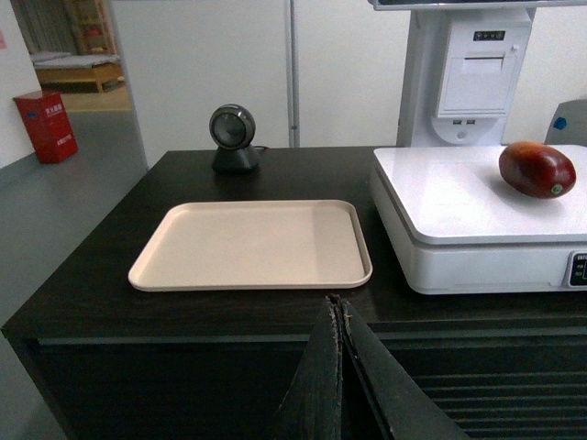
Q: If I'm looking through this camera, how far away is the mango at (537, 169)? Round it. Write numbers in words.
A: Forty-one centimetres
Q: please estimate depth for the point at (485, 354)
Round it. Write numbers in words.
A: Forty-one centimetres
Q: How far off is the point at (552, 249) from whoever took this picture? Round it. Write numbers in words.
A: Thirty-eight centimetres
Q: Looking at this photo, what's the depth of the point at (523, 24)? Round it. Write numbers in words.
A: Fifty-six centimetres
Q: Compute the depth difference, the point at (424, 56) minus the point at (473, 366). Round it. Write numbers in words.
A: Nineteen centimetres
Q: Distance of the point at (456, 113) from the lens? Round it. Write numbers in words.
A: Sixty-two centimetres
